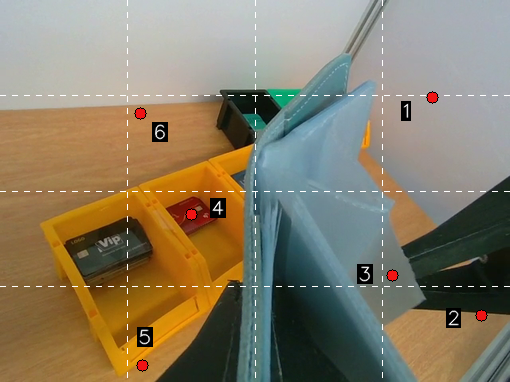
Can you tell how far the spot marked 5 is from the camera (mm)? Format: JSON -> {"estimate_mm": 349}
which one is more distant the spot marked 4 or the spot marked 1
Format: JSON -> {"estimate": "spot marked 1"}
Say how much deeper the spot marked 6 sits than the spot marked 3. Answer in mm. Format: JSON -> {"estimate_mm": 524}
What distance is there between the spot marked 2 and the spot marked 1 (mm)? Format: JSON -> {"estimate_mm": 463}
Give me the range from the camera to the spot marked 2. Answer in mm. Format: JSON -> {"estimate_mm": 568}
